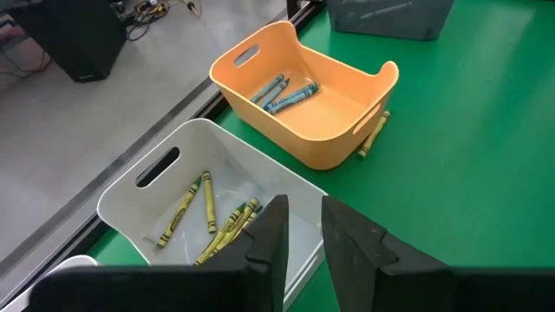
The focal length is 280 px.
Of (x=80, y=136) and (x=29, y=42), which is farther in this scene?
(x=29, y=42)

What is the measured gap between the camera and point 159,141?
5.388ft

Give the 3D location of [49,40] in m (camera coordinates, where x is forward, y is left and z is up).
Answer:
(1.846, 1.529, 0.786)

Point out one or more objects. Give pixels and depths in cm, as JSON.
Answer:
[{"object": "pale grey plastic bin", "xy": [129, 187], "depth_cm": 28.5}]

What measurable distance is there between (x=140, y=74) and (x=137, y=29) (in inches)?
26.99

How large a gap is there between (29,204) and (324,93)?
188.9cm

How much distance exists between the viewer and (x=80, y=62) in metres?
1.99

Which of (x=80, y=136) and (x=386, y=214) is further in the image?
(x=80, y=136)

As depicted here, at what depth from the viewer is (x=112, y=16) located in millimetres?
2268

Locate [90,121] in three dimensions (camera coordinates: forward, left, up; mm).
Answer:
(1863, 1268, 246)

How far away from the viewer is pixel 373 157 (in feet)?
1.10

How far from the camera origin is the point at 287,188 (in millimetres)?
273

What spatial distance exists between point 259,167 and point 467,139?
245mm

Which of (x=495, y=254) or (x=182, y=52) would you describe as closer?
(x=495, y=254)

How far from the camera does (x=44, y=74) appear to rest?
2311 mm

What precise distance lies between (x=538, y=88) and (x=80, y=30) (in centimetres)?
244.6

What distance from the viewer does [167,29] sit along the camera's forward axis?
2.39 metres

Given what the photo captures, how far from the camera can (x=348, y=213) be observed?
87 mm
